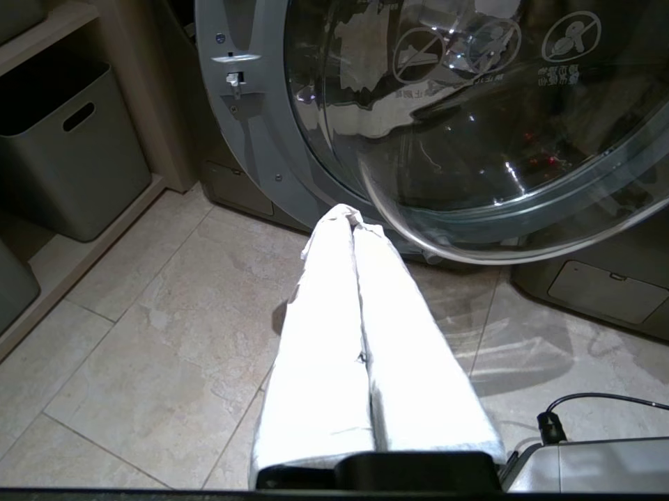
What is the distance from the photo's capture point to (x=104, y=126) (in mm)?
945

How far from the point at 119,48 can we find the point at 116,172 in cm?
27.1

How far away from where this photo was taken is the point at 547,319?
95.0 cm

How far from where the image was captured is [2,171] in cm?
87.8

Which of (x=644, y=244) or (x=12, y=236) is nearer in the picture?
(x=644, y=244)

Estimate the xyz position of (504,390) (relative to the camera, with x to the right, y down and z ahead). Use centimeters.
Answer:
(31.2, 25.9, 85.2)

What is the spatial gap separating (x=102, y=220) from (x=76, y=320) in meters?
0.235

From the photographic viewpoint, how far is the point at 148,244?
1.107 metres

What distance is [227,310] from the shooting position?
38.47 inches

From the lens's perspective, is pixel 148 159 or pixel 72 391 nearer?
pixel 72 391

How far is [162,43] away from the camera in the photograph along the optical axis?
86.3 centimetres

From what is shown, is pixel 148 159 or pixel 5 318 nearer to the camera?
pixel 5 318

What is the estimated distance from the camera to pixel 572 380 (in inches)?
33.90

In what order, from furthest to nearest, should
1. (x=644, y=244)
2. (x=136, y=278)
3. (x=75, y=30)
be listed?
(x=136, y=278) → (x=75, y=30) → (x=644, y=244)

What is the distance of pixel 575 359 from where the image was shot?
2.923ft

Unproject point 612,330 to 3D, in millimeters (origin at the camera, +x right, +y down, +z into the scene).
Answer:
(554, 161, 931)

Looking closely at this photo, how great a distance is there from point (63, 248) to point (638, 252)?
1.169 meters

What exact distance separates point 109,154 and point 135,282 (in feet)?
0.974

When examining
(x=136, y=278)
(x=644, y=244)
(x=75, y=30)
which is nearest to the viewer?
(x=644, y=244)

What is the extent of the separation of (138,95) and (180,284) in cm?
43.1

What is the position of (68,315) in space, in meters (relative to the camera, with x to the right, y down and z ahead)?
(-0.598, 0.146, 0.979)

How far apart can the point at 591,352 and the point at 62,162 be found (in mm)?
1101

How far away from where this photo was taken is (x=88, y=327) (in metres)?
0.957
